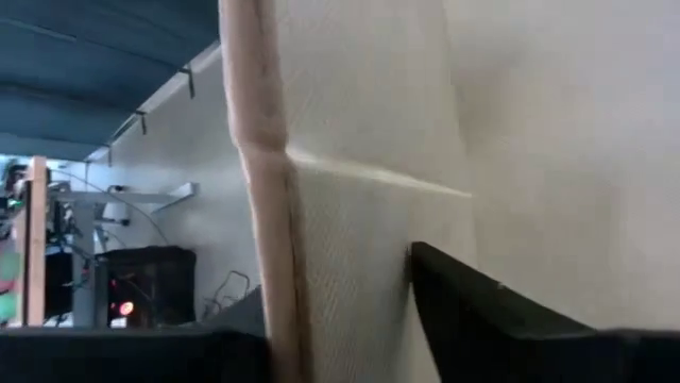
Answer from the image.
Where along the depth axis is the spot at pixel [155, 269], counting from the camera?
203.7 cm
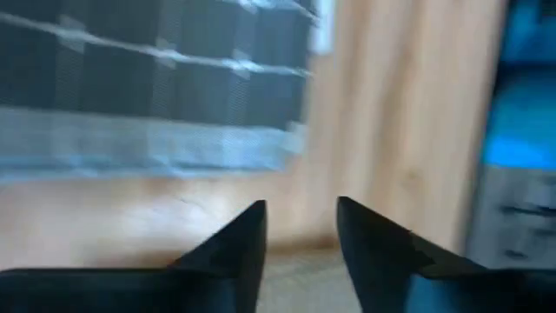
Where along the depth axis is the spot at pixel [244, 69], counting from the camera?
15.5 cm
